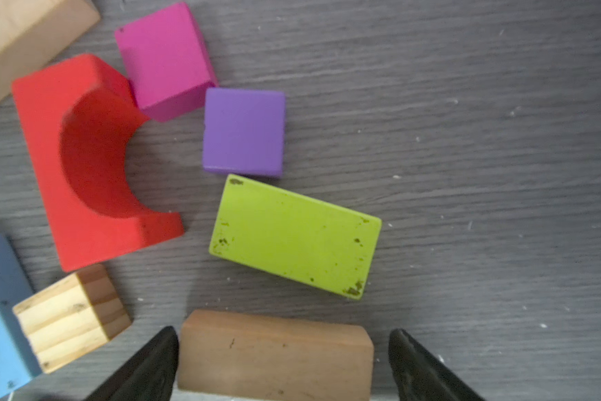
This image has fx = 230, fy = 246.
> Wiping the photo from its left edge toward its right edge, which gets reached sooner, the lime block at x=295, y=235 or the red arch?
the red arch
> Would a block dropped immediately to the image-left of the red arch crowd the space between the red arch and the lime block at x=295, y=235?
no
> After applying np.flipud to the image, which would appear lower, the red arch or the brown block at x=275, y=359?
the red arch
